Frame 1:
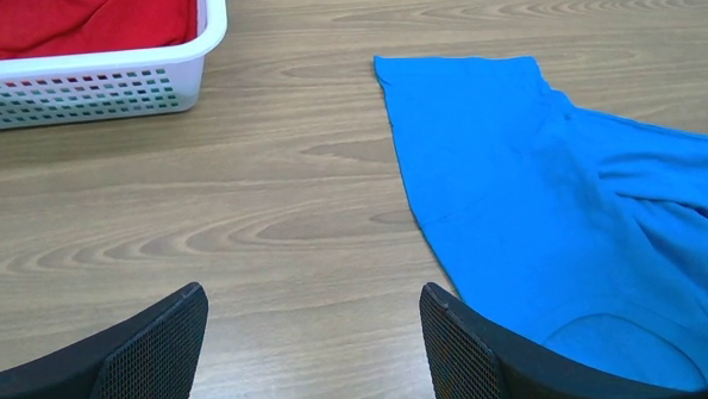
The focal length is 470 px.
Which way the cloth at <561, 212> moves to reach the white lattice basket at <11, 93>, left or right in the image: left.
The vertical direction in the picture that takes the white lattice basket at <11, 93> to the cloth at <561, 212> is down.
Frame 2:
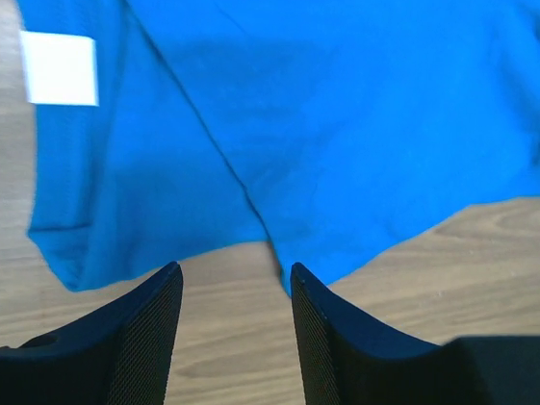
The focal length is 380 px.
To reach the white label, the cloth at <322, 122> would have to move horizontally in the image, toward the left.
